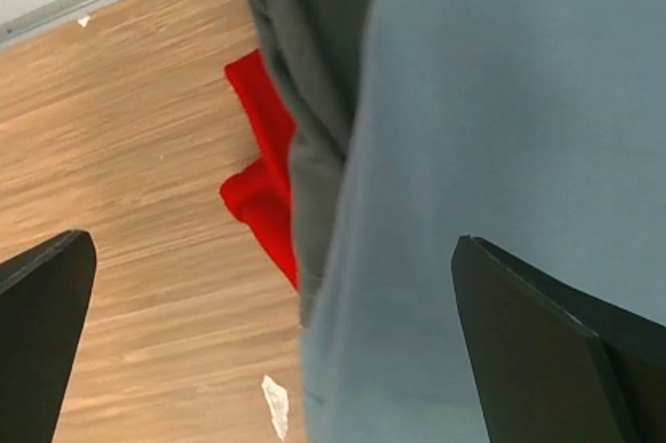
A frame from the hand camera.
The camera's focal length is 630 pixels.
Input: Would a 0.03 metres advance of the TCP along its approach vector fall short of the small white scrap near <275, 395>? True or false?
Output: false
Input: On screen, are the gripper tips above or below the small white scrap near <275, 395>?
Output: above
